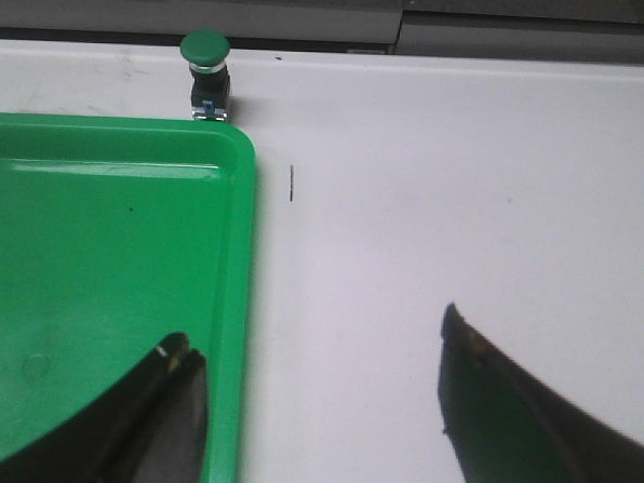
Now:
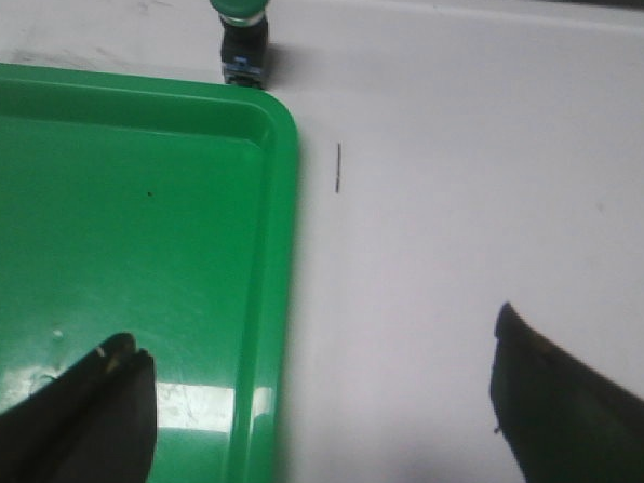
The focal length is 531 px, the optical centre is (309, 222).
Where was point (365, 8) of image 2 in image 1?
[309, 69]
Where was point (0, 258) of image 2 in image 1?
[0, 266]
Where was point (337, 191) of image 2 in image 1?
[291, 200]
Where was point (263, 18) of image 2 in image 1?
[224, 68]
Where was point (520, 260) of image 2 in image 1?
[450, 247]
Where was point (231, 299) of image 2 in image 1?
[203, 289]
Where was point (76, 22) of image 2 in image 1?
[70, 88]
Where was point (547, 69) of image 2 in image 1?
[460, 106]
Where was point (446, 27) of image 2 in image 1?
[376, 80]
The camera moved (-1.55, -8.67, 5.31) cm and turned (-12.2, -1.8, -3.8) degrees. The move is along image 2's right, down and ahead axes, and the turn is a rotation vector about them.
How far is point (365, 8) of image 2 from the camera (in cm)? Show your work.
Same point in image 1: (309, 69)
Lens distortion: small
Without the rotation = (309, 69) rotated by (12.2, 1.8, 3.8) degrees = (342, -63)
Shift in y = -63 − 8 = -71 px
Pixels from centre = -63 − 222 = -285 px
Depth = (focal length × move down − pixels from centre × move ahead) / shift = (531 × (-8.67) − (-285) × 5.31) / (-71) = (-4603.77 − (-1513.35)) / (-71) = -3090.42 / (-71) = 43.5 cm
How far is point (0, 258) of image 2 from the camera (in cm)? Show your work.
Same point in image 1: (0, 266)
Lens distortion: small
Without the rotation = (0, 266) rotated by (12.2, 1.8, 3.8) degrees = (21, 133)
Shift in y = 133 − 258 = -125 px
Pixels from centre = 133 − 222 = -89 px
Depth = (focal length × move down − pixels from centre × move ahead) / shift = (531 × (-8.67) − (-89) × 5.31) / (-125) = (-4603.77 − (-472.59)) / (-125) = -4131.18 / (-125) = 33.0 cm
